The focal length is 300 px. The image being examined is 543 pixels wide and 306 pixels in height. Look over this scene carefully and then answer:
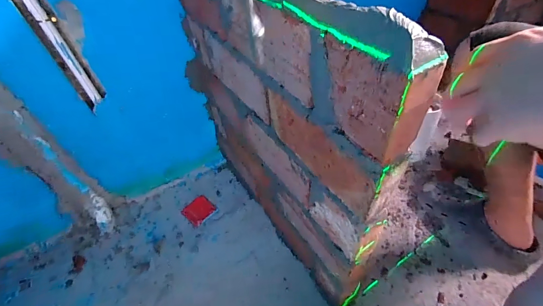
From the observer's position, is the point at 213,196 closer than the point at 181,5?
No

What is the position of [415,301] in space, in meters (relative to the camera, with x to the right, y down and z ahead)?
(0.303, 0.310, 0.623)

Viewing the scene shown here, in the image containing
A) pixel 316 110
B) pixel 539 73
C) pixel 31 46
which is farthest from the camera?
pixel 31 46

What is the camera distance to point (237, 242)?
2.454 ft

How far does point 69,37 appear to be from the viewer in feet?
1.876

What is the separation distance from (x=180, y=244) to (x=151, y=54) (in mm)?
460

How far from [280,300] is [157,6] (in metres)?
0.669

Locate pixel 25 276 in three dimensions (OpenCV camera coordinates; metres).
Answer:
(-0.587, 0.294, 0.707)

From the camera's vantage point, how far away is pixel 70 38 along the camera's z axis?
0.573 m

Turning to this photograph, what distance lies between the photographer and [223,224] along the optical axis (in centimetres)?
78.6

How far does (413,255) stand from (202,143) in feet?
2.071

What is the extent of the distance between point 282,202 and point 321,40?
40.7 centimetres

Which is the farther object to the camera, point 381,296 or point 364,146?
point 381,296

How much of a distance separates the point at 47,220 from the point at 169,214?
288mm

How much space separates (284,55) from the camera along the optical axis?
1.171 feet

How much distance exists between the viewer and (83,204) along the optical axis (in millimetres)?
792

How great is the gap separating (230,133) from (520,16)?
1.392 metres

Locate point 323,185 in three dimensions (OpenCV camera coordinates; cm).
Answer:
(7.5, 4.7, 42.8)

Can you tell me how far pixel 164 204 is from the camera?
826mm

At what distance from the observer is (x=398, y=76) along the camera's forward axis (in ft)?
0.738

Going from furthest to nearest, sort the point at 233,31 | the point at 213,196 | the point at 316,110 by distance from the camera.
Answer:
the point at 213,196, the point at 233,31, the point at 316,110

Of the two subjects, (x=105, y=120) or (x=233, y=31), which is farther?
(x=105, y=120)

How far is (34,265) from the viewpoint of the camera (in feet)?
2.363
